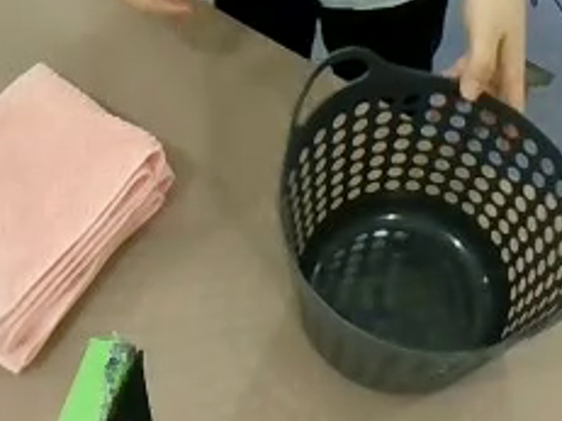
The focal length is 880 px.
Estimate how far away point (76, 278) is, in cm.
77.3
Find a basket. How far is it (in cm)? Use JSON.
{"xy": [436, 220], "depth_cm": 85.6}
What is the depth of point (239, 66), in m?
0.948
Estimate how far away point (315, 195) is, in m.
0.765
